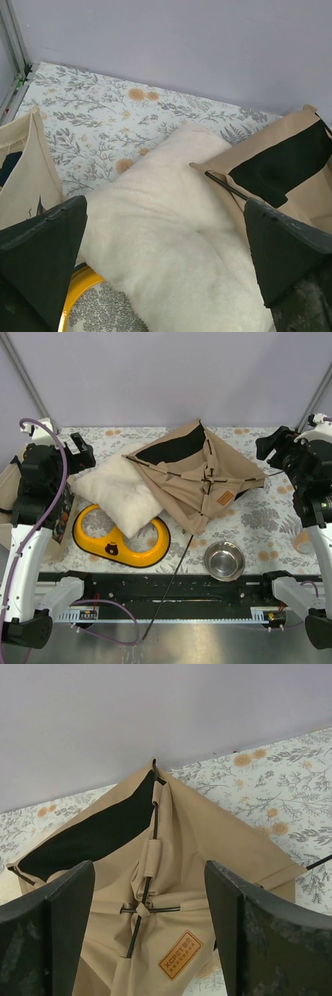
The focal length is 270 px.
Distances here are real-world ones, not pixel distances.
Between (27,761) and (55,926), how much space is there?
73.1cm

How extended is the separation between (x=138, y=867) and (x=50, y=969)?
1.149 ft

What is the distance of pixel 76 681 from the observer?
1.696ft

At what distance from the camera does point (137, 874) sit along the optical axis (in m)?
0.426

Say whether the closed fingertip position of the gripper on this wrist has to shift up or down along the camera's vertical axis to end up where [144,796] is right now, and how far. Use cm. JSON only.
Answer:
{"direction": "up", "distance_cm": 9.5}

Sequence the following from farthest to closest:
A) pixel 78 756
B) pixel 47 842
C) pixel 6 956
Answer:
pixel 78 756
pixel 47 842
pixel 6 956

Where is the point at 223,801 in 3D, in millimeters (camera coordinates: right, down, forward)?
(127, -64, 614)

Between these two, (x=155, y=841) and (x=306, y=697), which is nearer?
(x=155, y=841)

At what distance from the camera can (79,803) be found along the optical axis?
789 mm

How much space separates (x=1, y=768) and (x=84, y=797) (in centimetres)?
23.8

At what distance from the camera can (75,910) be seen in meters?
0.111

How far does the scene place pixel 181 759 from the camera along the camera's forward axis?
2.309 ft

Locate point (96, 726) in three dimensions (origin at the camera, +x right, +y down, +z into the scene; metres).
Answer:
(-0.158, -0.236, 0.609)

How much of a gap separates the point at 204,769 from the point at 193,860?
0.899 ft

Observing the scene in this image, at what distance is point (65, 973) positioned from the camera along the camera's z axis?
0.322ft

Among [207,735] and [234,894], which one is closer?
[234,894]

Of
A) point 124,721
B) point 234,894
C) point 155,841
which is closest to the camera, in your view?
point 234,894

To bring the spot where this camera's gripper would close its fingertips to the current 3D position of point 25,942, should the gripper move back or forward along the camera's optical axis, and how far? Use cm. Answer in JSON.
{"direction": "back", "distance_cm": 8.1}

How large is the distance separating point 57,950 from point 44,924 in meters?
0.016

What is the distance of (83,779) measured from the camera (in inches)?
30.36

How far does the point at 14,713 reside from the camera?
0.574m

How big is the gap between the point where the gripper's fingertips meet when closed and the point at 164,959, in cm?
28.1

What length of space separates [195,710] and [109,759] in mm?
251

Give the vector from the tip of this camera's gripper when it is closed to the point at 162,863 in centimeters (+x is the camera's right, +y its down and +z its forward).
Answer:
(0.5, 3.3, 29.7)

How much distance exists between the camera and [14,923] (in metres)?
0.065

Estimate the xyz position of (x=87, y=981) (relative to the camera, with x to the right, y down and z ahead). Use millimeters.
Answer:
(-120, 232, 404)

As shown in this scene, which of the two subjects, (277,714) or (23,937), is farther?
(277,714)
